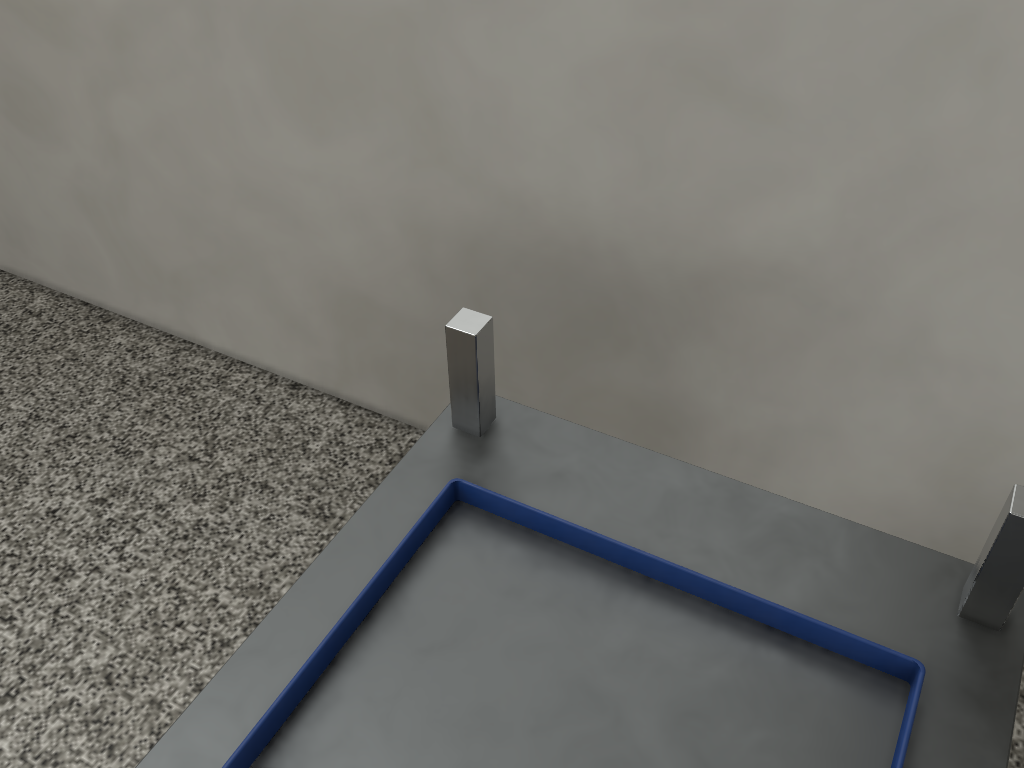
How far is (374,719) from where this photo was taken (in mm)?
773

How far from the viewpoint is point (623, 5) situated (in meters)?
1.626

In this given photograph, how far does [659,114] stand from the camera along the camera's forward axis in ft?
5.627

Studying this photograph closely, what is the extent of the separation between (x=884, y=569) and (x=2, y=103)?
2.687 m

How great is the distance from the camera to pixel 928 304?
168.3 centimetres

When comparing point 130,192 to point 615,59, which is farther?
point 130,192

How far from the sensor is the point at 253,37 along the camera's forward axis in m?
2.072

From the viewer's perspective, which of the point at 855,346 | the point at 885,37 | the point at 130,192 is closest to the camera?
the point at 885,37

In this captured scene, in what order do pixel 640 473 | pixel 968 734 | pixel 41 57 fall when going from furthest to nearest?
pixel 41 57 → pixel 640 473 → pixel 968 734

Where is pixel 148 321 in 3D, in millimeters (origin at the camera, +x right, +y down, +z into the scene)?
(-1136, -195, 2980)

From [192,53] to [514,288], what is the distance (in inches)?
36.20

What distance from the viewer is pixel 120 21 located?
224.1 cm

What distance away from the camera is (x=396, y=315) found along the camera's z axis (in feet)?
7.848

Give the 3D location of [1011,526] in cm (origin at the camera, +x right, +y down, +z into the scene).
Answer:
(39.7, 11.3, 75.7)

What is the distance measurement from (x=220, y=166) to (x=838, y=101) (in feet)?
4.948

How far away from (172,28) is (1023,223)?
5.923 ft

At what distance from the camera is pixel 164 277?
9.157 feet

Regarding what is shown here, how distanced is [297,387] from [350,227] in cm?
66.3

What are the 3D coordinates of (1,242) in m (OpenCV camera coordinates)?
(-1.675, -0.464, 3.129)

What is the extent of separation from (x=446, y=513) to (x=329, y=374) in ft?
5.931

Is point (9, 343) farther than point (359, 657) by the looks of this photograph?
Yes

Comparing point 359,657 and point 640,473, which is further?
point 640,473

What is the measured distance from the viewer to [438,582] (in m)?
0.875
